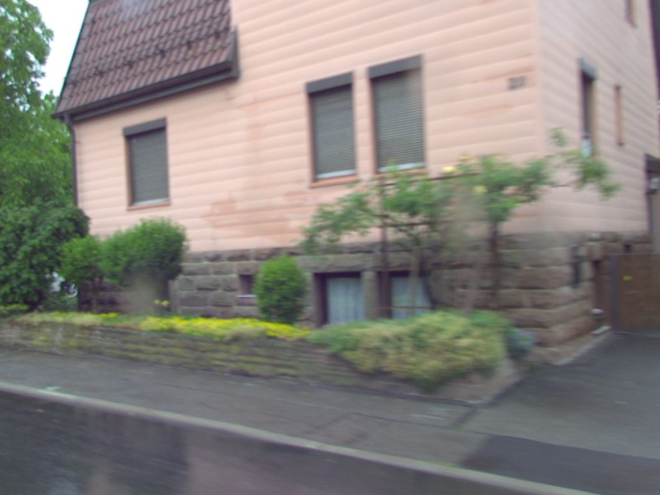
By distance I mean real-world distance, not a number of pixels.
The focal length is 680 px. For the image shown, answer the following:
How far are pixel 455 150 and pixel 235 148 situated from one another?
3.50 metres

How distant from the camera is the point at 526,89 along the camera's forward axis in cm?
838

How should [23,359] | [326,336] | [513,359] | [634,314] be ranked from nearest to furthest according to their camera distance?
[513,359] < [326,336] < [23,359] < [634,314]

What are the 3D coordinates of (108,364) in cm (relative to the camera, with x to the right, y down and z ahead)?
(-302, 155, 898)

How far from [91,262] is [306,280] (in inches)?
144

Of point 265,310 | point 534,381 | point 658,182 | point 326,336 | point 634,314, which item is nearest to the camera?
point 534,381

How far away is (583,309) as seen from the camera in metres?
8.98

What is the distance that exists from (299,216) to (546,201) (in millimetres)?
3336

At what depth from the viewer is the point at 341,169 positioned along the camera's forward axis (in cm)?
971

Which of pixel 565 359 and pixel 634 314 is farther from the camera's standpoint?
pixel 634 314

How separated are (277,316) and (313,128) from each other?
2726mm

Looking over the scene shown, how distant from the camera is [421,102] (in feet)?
29.8

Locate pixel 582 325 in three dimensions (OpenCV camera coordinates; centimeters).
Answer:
(299, 93, 890)

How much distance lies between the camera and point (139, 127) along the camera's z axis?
1170cm

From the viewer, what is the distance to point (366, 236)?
821 centimetres

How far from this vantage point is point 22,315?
10.8 m

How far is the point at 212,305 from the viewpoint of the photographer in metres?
10.8

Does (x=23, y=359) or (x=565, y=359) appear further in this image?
(x=23, y=359)

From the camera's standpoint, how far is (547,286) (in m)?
8.21

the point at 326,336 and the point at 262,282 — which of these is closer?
the point at 326,336

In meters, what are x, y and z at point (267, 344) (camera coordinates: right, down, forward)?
(-0.72, 1.07, 7.77)

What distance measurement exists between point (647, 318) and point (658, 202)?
13.4ft

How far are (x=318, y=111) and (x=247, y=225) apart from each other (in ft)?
6.46
